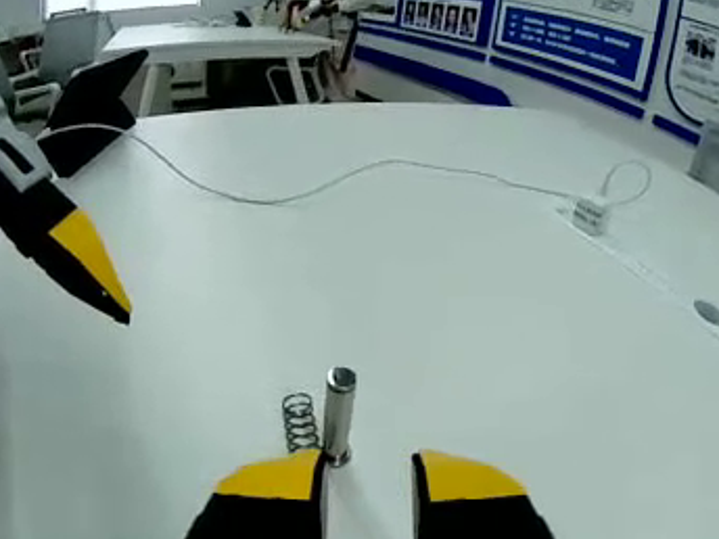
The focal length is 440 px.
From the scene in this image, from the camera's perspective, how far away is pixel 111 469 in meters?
0.171

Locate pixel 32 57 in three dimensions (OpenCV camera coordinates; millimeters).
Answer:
(-2776, -1722, 2604)

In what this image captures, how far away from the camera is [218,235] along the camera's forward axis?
0.355 metres

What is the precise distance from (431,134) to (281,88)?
1.826m

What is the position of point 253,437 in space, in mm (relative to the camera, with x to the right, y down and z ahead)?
(-52, 84, 202)

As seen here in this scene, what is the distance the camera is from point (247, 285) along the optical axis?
12.01 inches

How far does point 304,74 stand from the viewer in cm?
230.6

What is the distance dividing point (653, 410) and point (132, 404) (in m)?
0.313

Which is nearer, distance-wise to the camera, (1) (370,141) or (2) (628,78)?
(1) (370,141)

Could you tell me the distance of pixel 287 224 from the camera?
383mm

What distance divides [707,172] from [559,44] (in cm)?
181.8

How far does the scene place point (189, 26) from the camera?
2795 millimetres

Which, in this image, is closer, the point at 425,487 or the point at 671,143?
the point at 425,487

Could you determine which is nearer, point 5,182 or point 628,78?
point 5,182

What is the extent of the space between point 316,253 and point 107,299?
0.686ft

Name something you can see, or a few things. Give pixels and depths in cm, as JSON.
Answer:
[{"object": "pin", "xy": [339, 408], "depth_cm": 17.0}, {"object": "spring", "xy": [297, 416], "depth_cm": 21.4}]

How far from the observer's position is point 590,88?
2.050m

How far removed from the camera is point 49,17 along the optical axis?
2956 millimetres
